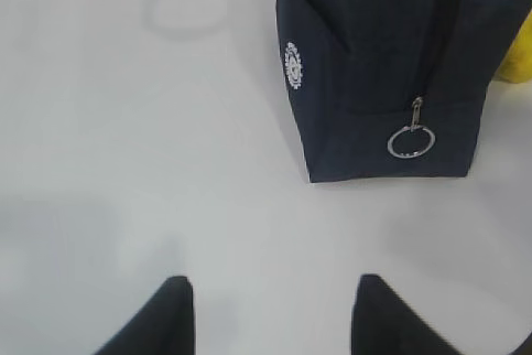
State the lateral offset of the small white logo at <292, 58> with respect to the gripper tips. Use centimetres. 1.7 to the right
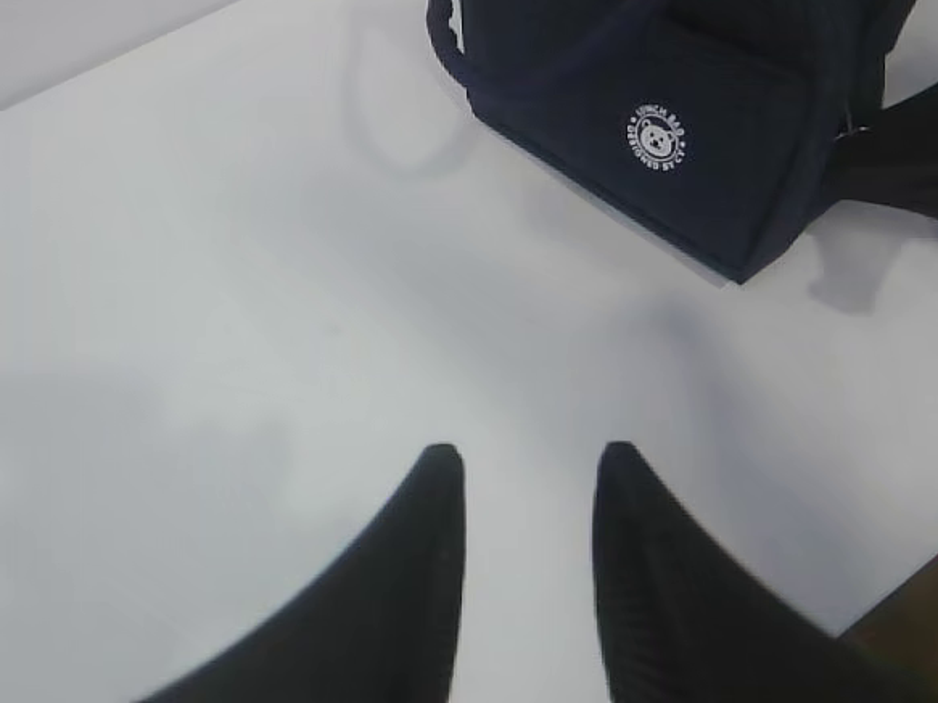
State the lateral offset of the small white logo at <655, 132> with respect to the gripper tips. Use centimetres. 6.1 to the right
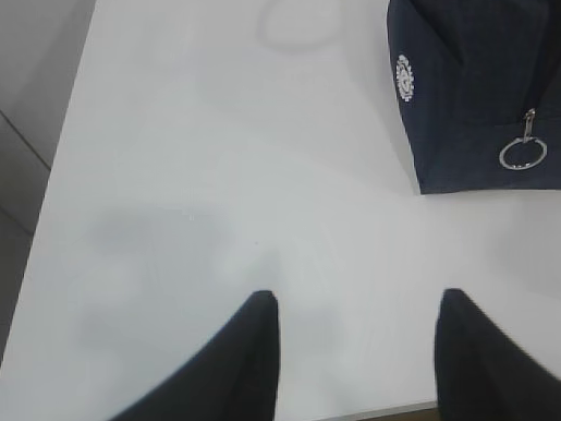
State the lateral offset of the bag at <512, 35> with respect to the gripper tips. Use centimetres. 8.7 to the right
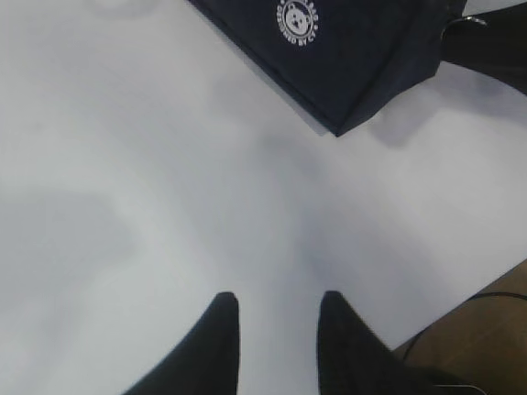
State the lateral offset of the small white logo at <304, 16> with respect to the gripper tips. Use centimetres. 1.6 to the right
